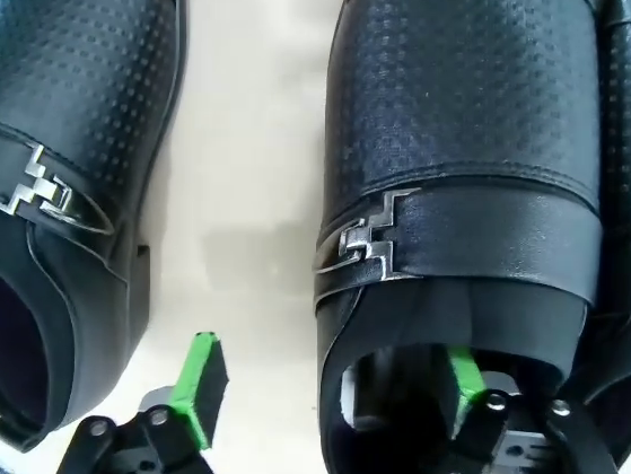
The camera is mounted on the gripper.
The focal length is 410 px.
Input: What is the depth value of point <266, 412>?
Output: about 0.234 metres
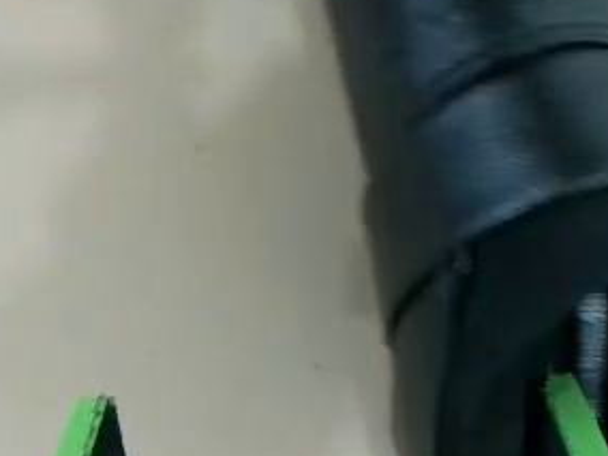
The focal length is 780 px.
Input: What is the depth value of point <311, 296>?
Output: about 0.203 metres
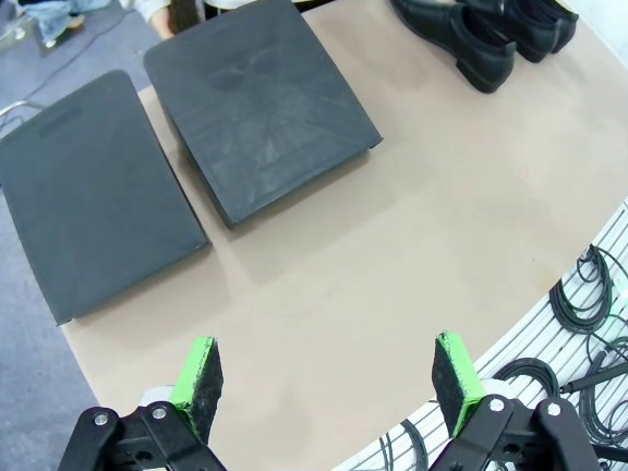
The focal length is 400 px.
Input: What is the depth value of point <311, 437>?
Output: about 0.430 metres
